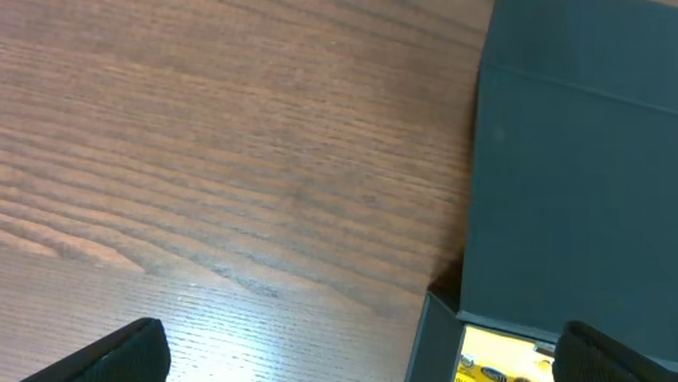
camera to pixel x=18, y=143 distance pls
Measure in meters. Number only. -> 0.304
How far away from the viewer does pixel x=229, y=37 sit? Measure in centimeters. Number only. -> 30.5
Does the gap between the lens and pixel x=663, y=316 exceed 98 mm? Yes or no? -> Yes
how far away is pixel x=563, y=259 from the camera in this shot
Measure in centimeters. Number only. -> 23.0
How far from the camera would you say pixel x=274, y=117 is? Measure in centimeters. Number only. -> 30.1
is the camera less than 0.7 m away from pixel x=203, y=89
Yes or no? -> Yes
